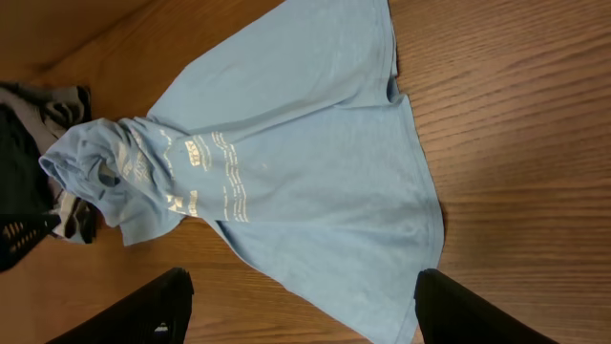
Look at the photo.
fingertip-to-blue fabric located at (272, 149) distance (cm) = 34
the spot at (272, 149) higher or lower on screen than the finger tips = higher
